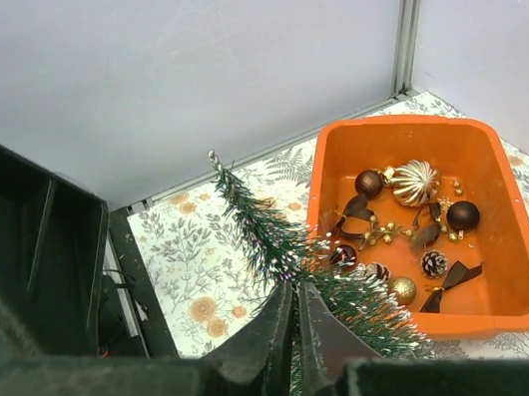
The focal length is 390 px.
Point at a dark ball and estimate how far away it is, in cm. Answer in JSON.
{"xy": [464, 214], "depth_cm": 59.1}
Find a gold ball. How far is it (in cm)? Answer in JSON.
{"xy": [404, 288], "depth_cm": 52.6}
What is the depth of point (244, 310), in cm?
57.1
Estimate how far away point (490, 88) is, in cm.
73.3
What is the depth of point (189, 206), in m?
0.717
